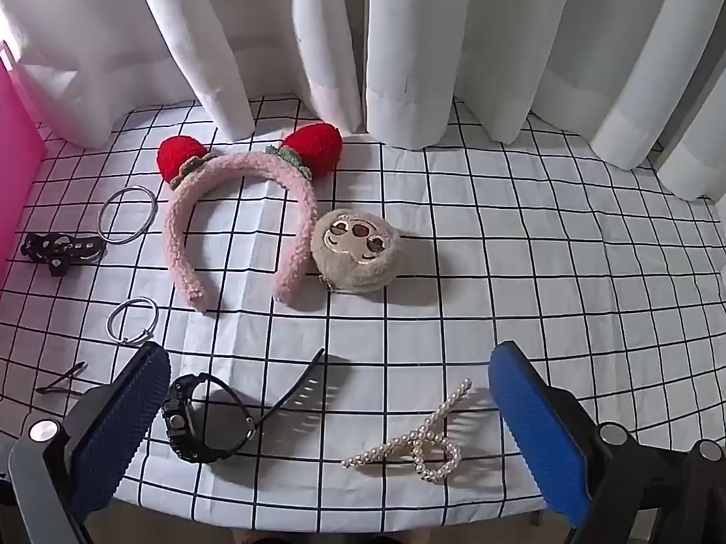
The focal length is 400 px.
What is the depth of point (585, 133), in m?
0.408
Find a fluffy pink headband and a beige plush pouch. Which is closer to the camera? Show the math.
Fluffy pink headband: pixel (311, 151), depth ≈ 37.2 cm
Beige plush pouch: pixel (354, 245), depth ≈ 31.4 cm
Depths: 31.4 < 37.2
Closer: beige plush pouch
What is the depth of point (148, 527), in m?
0.779
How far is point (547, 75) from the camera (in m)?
0.380
